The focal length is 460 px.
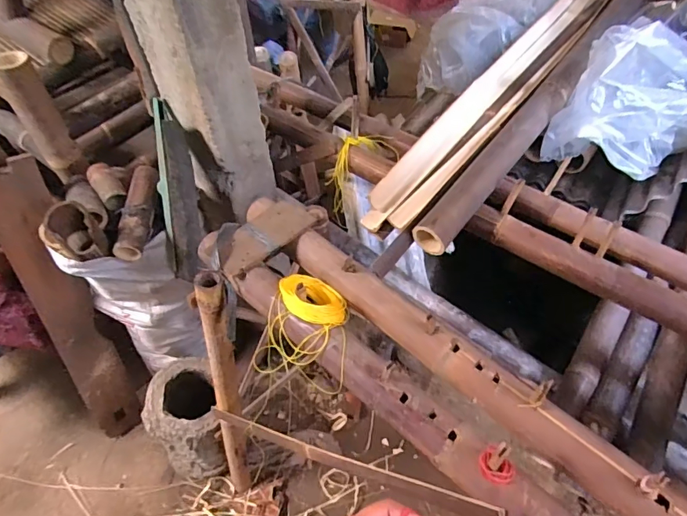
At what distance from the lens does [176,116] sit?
96.2 centimetres

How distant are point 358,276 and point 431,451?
0.298m

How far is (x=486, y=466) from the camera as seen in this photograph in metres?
0.571

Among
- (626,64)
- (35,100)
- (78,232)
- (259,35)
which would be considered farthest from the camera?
(259,35)

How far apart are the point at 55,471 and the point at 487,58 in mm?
1767

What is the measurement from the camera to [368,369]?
2.181 ft

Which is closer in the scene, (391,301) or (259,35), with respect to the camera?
(391,301)

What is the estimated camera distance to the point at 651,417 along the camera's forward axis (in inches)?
41.90

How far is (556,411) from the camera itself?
626mm

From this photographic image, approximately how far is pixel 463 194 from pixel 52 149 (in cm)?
106.8

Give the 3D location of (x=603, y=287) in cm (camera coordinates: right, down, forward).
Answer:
(44.5, 5.1, 79.2)

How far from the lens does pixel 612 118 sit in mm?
917

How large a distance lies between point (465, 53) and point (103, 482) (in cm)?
171.4

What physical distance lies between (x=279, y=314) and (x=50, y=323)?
84.8cm

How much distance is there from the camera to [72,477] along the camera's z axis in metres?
1.458

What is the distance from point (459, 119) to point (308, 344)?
0.620 m

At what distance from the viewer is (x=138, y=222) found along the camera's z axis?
1.031 meters

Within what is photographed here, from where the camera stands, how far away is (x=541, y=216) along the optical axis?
0.921 metres

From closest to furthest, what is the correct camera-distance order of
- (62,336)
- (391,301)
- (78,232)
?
1. (391,301)
2. (78,232)
3. (62,336)

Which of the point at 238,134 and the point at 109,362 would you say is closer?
the point at 238,134

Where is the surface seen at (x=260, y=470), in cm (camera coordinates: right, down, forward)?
(-24.9, 64.1, 139.7)

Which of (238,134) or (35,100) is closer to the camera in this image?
(238,134)

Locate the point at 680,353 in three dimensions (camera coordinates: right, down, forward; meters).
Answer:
(0.778, 0.219, 1.070)
